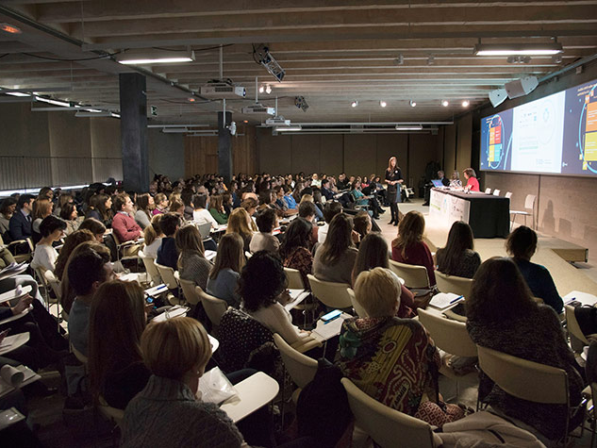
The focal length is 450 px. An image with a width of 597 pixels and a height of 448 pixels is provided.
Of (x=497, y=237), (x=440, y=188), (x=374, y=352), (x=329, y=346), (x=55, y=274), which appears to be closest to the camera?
(x=374, y=352)

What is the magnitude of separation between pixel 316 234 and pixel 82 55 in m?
5.10

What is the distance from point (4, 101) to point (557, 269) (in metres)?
12.2

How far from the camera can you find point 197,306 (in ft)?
12.0

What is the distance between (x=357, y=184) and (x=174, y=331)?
12.5m

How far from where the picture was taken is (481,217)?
842cm

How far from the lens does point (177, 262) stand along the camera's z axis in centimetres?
408

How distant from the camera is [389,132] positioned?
21.3 meters

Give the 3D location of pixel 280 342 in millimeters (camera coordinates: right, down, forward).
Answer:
(-89, 595, 2270)

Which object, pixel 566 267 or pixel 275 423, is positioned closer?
pixel 275 423

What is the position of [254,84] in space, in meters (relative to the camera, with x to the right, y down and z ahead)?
(-1.03, -3.26, 10.60)

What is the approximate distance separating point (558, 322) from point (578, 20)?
202 inches

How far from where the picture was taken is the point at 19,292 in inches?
130

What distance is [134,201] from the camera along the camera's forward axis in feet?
27.6

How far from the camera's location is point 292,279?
4.13 meters

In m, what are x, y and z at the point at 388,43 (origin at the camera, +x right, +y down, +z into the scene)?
(1.42, -2.85, 7.13)

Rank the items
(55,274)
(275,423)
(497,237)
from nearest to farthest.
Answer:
(275,423), (55,274), (497,237)

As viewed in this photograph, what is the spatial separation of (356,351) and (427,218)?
10773mm

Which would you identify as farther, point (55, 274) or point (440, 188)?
point (440, 188)

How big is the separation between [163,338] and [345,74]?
28.0ft

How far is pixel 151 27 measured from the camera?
612 centimetres

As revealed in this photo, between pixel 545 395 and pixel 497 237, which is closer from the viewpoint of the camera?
pixel 545 395

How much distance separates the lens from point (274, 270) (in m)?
2.65
